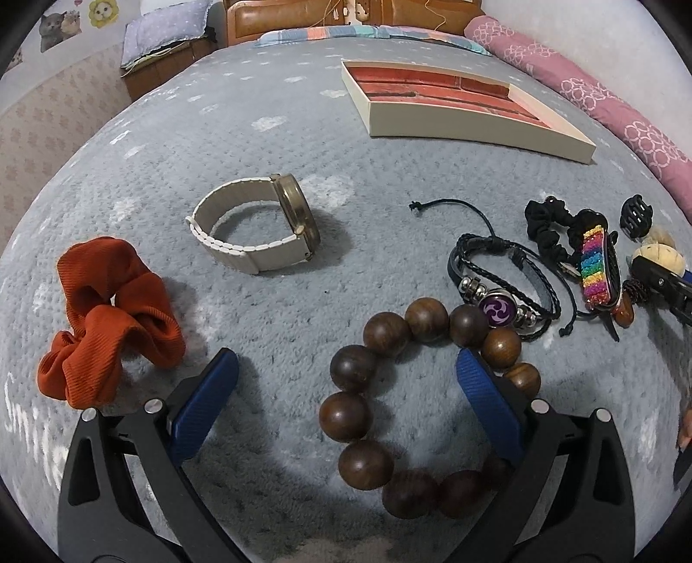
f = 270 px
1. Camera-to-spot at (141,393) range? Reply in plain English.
The spot at (141,393) sits about 9.0 cm away.
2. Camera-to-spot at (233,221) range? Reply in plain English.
The spot at (233,221) sits about 16.2 cm away.
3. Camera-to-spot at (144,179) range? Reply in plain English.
The spot at (144,179) sits about 20.0 cm away.
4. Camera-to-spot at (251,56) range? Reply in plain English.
The spot at (251,56) sits about 69.1 cm away.
